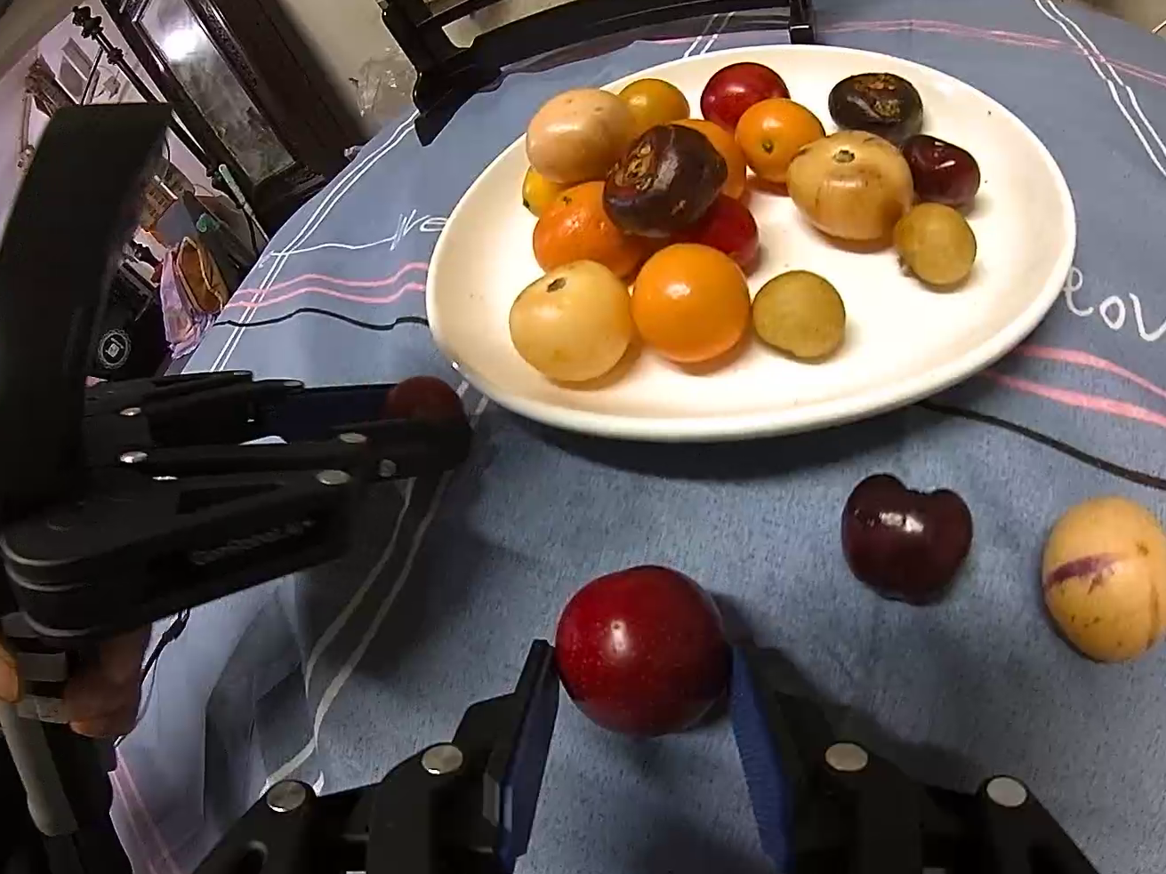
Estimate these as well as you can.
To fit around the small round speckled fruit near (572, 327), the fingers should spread 37 millimeters.
